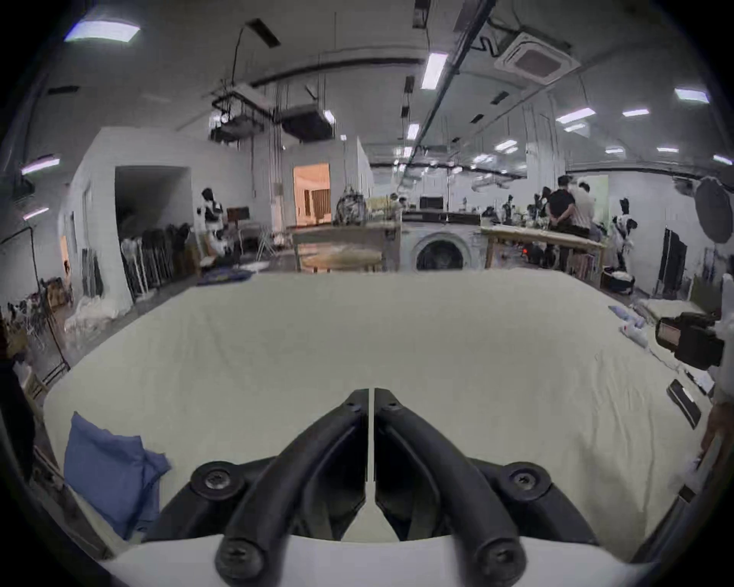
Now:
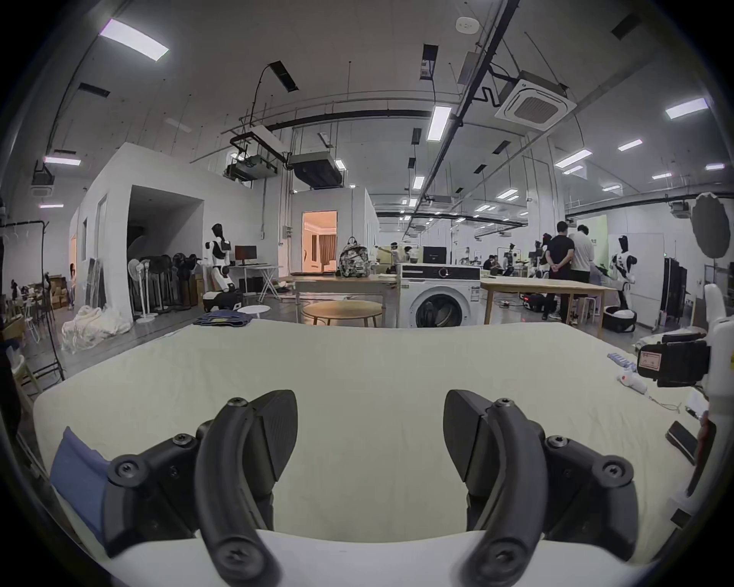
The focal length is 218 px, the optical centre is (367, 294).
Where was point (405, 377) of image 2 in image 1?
[413, 315]
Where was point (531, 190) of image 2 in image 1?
[530, 142]
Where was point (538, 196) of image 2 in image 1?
[538, 149]
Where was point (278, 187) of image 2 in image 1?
[266, 144]
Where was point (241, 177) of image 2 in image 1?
[226, 139]
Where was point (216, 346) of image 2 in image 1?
[219, 303]
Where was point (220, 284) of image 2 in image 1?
[215, 249]
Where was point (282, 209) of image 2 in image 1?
[272, 166]
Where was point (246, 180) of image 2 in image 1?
[232, 140]
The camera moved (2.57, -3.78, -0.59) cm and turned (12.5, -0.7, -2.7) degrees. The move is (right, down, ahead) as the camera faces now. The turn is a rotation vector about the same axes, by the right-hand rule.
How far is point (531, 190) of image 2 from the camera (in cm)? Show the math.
Same point in image 1: (530, 142)
Lens distortion: too large to triangulate
Estimated depth ≈ 505.2 cm
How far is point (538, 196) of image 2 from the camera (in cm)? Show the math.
Same point in image 1: (538, 149)
Lens distortion: too large to triangulate
Estimated depth ≈ 478.9 cm
